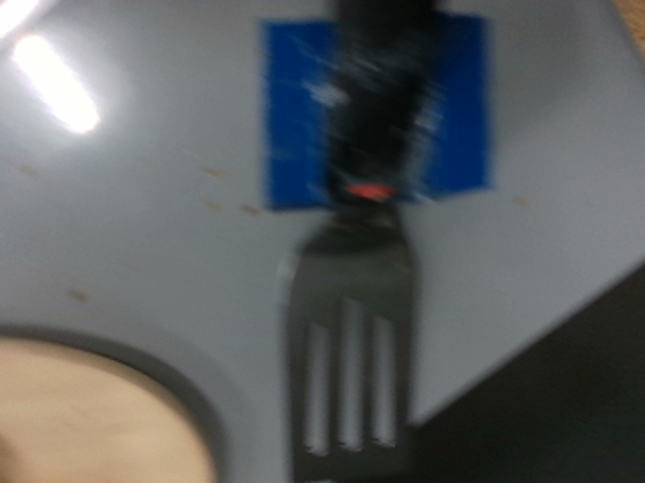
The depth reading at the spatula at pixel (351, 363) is 20cm.
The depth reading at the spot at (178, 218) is 18cm.
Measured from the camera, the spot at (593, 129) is 19cm away.
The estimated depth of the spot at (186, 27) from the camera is 16cm.
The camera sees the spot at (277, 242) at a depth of 19cm.
